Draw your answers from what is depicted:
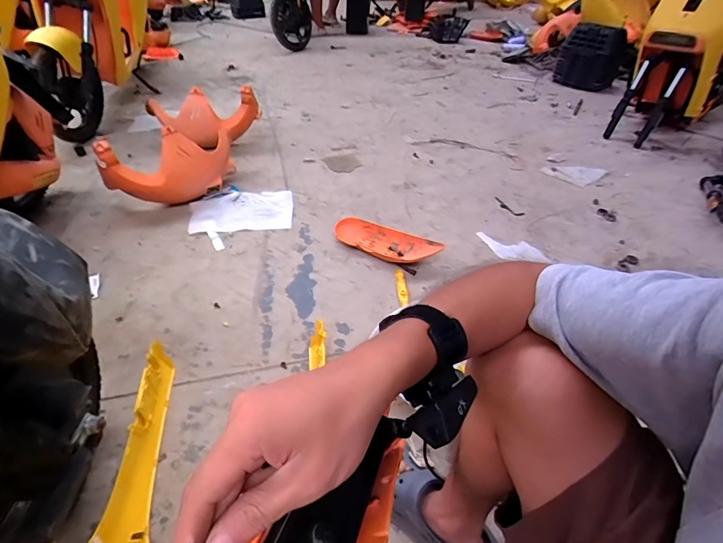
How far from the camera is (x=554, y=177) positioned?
1.599 meters

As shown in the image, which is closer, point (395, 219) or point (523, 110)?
point (395, 219)

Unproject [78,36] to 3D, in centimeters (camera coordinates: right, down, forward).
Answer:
(-111.2, -92.3, 152.5)

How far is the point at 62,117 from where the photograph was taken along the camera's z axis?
1.116 m

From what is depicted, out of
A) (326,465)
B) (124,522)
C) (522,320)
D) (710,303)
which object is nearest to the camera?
(326,465)

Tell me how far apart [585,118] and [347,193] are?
5.367 ft

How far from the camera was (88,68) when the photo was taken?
5.141 ft

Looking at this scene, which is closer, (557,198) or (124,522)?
(124,522)

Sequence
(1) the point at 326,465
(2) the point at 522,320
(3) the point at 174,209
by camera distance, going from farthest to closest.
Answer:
(3) the point at 174,209, (2) the point at 522,320, (1) the point at 326,465

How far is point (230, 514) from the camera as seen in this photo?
202 millimetres

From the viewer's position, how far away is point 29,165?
1.074 metres

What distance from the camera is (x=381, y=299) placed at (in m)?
1.009

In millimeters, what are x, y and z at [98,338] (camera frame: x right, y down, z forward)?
(-609, 154, 897)

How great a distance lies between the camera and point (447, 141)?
5.962 ft

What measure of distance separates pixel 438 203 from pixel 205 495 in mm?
1281

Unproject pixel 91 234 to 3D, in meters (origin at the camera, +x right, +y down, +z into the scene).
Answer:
(-0.813, -0.110, 1.167)

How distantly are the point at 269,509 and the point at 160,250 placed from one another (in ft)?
3.558

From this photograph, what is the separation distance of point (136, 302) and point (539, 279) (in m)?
0.967

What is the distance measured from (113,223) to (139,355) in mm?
557

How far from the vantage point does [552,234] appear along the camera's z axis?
4.168 feet

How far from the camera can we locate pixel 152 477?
0.664m

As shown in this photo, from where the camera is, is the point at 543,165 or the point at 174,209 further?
the point at 543,165

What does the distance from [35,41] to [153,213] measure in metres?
0.800
